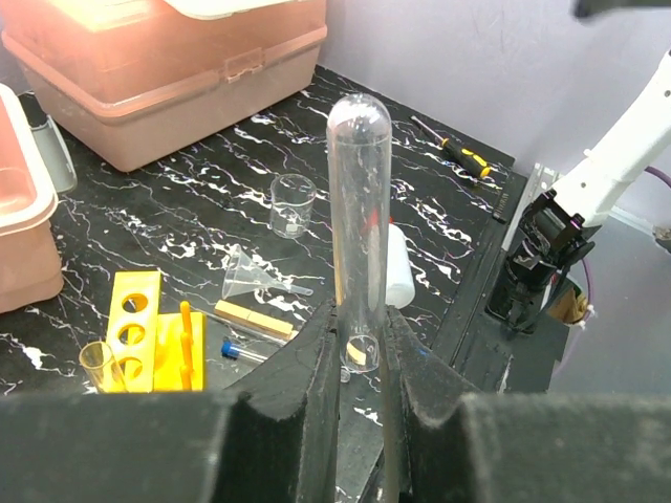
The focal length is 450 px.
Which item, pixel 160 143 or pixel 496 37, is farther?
pixel 496 37

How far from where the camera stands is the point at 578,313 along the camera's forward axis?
0.61 metres

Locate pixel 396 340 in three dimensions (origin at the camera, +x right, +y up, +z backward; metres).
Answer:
(0.015, -0.021, -0.105)

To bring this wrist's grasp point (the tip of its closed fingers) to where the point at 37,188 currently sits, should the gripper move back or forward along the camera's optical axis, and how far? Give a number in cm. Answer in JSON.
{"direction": "forward", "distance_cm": 26.3}

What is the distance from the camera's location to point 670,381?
574 mm

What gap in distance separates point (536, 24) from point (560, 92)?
11.9 centimetres

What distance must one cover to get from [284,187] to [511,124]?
1.523 feet

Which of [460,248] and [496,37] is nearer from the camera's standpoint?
[460,248]

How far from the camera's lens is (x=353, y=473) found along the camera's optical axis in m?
0.44

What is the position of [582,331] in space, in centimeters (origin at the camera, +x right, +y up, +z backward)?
(34.3, -11.1, -60.3)

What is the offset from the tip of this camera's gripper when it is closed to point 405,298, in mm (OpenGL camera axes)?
(78, -38, -401)

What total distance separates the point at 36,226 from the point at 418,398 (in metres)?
0.44

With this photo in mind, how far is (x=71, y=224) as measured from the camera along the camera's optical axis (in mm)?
571

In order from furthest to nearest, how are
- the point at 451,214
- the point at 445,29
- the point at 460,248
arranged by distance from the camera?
the point at 445,29 > the point at 451,214 > the point at 460,248

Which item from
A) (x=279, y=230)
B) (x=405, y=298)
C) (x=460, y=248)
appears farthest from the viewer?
(x=460, y=248)

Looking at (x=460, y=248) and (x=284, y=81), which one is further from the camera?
(x=284, y=81)

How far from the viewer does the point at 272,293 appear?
21.89 inches

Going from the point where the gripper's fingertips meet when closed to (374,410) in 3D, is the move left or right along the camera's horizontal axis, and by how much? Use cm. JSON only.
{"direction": "right", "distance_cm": 3.5}

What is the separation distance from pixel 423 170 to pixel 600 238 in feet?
1.06

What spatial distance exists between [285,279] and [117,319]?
0.699 feet

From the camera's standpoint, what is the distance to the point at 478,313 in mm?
596

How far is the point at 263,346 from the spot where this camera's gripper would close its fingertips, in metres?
0.38

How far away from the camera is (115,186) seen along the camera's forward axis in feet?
2.05

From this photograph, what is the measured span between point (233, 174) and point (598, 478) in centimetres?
68.2

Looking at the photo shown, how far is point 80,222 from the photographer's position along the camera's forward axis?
1.887 feet

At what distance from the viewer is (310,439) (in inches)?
2.46

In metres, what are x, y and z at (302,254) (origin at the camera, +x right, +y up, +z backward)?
(-0.042, -0.004, -0.605)
